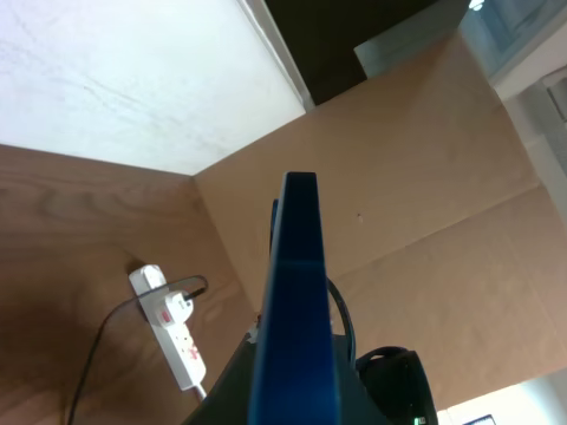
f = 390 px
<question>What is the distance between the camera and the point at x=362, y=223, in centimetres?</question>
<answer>Estimated at 94.1 cm.</answer>
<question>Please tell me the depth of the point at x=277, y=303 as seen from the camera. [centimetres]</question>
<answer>I'd estimate 7.4 cm.</answer>
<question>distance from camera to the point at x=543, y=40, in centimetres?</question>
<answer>About 221.3 cm from the camera.</answer>
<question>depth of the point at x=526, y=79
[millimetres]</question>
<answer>Looks like 2688 mm.</answer>
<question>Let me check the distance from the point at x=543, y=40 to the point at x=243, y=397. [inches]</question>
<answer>Somewhere around 112.5 in.</answer>
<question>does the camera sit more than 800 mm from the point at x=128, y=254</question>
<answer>No.</answer>
